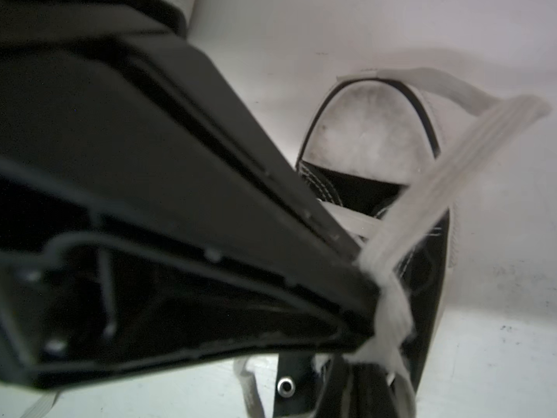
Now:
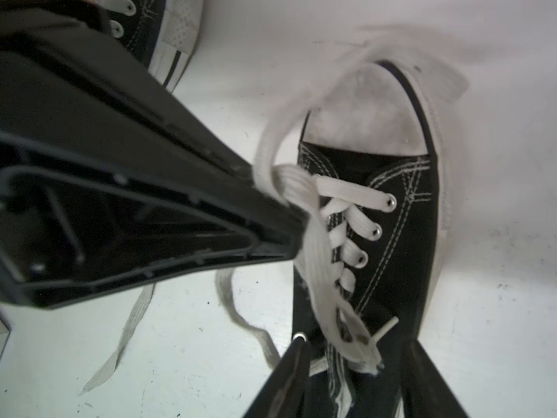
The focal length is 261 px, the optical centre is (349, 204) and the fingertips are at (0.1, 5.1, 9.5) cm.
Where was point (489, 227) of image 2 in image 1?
[494, 265]
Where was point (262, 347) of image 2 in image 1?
[244, 393]
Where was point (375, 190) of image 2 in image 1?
[381, 221]
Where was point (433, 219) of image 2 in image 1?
[441, 256]
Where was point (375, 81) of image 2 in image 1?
[388, 104]
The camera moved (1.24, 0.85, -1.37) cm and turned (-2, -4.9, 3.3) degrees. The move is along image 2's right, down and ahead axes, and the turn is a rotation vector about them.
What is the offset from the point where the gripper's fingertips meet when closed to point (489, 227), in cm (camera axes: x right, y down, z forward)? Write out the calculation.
Same point in image 1: (494, 265)
Lens distortion: small
Corrected for the turn = (494, 265) rotated by (2, 4.9, -3.3) degrees = (527, 249)
Parallax in x = 527 - 489 = 38 px
Pixels from centre = 527 - 349 = 178 px
Depth = (focal length * move right - pixels from centre * move ahead) / parallax = (261 * 1.24 - 178 * (-1.37)) / 38 = (323.64 - (-243.86)) / 38 = 567.5 / 38 = 14.9 cm
Right of the camera = (x - centre x) * depth / focal length = (489 - 349) * 14.9 / 261 = 8.0 cm
Down from the camera = (y - centre y) * depth / focal length = (227 - 204) * 14.9 / 261 = 1.3 cm
Offset = (right, down, depth) - fingertips = (8.0, 1.3, 14.9) - (0.1, 5.1, 9.5) = (7.9, -3.8, 5.4) cm
Is that point where the fingertips would close? no
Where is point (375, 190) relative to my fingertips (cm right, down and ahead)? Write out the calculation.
Same point in image 1: (381, 221)
Lens distortion: small
Corrected for the turn = (381, 221) rotated by (2, 4.9, -3.3) degrees = (405, 210)
Parallax in x = 405 - 375 = 30 px
Pixels from centre = 405 - 349 = 56 px
Depth = (focal length * move right - pixels from centre * move ahead) / parallax = (261 * 1.24 - 56 * (-1.37)) / 30 = (323.64 - (-76.72)) / 30 = 400.36 / 30 = 13.3 cm
Right of the camera = (x - centre x) * depth / focal length = (375 - 349) * 13.3 / 261 = 1.3 cm
Down from the camera = (y - centre y) * depth / focal length = (190 - 204) * 13.3 / 261 = -0.7 cm
Offset = (right, down, depth) - fingertips = (1.3, -0.7, 13.3) - (0.1, 5.1, 9.5) = (1.2, -5.8, 3.8) cm
Is that point where the fingertips would close? no
